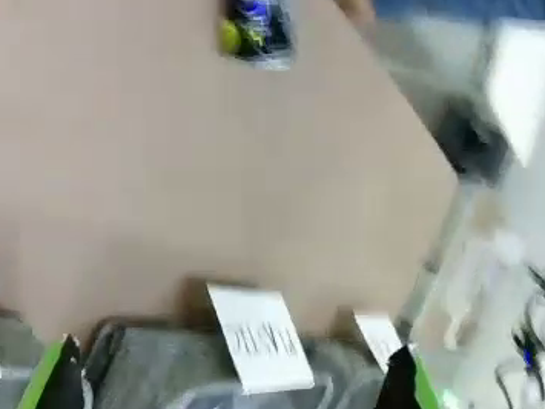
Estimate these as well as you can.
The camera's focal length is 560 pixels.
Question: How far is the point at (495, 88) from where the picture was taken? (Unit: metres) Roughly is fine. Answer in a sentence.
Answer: Looking through the camera, the point at (495, 88) is about 1.17 m away.

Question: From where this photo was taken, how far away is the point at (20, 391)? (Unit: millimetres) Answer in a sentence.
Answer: The distance from the camera to the point at (20, 391) is 362 mm.

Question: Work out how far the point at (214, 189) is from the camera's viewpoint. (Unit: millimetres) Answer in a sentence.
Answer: The point at (214, 189) has a depth from the camera of 493 mm.

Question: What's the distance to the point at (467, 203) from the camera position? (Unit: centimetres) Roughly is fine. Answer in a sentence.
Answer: From where the picture was taken, the point at (467, 203) is about 180 cm away.

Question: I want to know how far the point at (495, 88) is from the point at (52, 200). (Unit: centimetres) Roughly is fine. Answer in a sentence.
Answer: Between the point at (495, 88) and the point at (52, 200), the distance is 107 cm.

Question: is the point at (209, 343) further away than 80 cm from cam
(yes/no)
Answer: No

